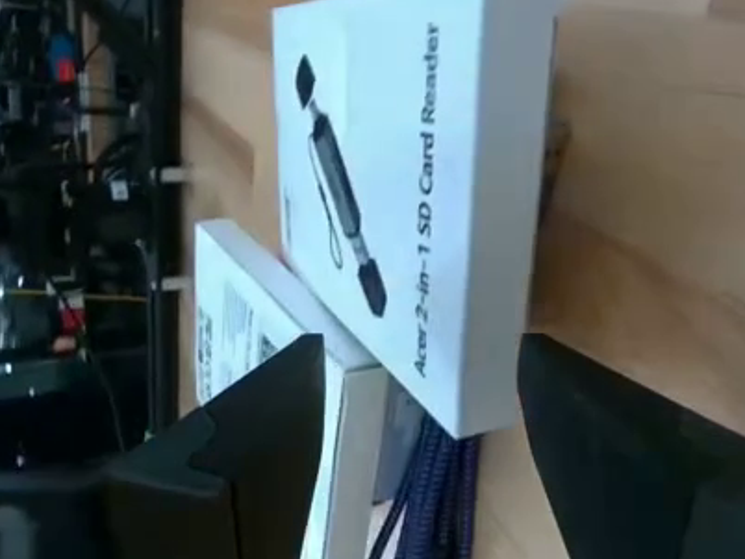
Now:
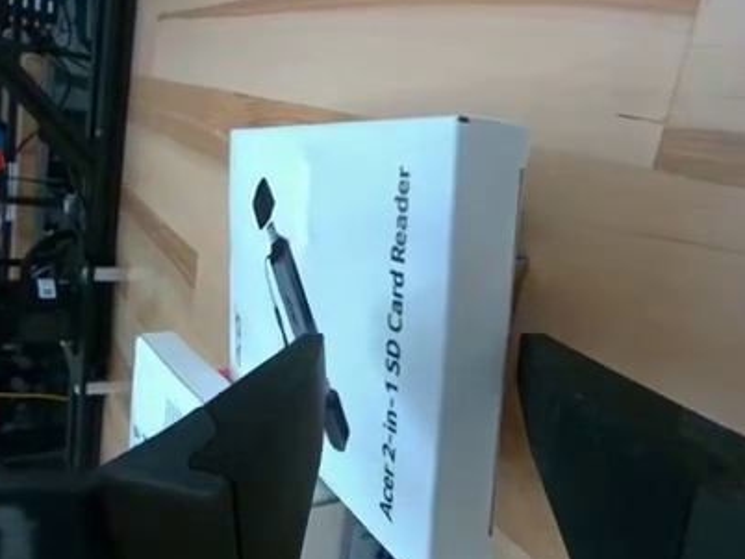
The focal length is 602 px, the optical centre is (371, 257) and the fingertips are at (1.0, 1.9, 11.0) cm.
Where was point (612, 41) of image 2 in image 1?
out of view
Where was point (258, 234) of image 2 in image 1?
[301, 113]
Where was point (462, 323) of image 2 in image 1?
[489, 182]
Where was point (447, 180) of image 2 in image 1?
[475, 31]
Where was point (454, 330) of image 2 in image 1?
[482, 189]
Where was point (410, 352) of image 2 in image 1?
[440, 213]
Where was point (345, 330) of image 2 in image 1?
[381, 199]
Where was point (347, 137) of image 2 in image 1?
[378, 0]
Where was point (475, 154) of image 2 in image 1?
[504, 1]
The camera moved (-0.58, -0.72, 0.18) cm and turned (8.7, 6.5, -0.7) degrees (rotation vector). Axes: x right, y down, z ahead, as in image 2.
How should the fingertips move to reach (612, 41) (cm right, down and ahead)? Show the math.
In image 1: out of view, so can't triangulate
Depth by eye ≈ 10.3 cm
Right of the camera = (x − centre x) × depth / focal length = (612 − 371) × 10.3 / 602 = 4.1 cm
Down from the camera = (y − centre y) × depth / focal length = (41 − 257) × 10.3 / 602 = -3.7 cm
Offset = (right, down, depth) − fingertips = (4.1, -3.7, 10.3) − (1.0, 1.9, 11.0) = (3.1, -5.6, -0.7) cm
Between the fingers? no
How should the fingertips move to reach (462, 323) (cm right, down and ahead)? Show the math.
In image 1: (489, 182)
Lens distortion: small
Without the rotation = (489, 182) rotated by (-8.7, -6.5, 0.7) degrees = (419, 275)
Disparity in y = 275 − 323 = -48 px
Pixels from centre = 275 − 257 = 18 px
Depth = (focal length × move down − pixels from centre × move ahead) / disparity = (602 × (-0.72) − 18 × 0.18) / (-48) = (-433.44 − 3.24) / (-48) = -436.68 / (-48) = 9.1 cm
Right of the camera = (x − centre x) × depth / focal length = (462 − 371) × 9.1 / 602 = 1.4 cm
Down from the camera = (y − centre y) × depth / focal length = (323 − 257) × 9.1 / 602 = 1.0 cm
Offset = (right, down, depth) − fingertips = (1.4, 1.0, 9.1) − (1.0, 1.9, 11.0) = (0.4, -0.9, -1.9) cm
Between the fingers? maybe
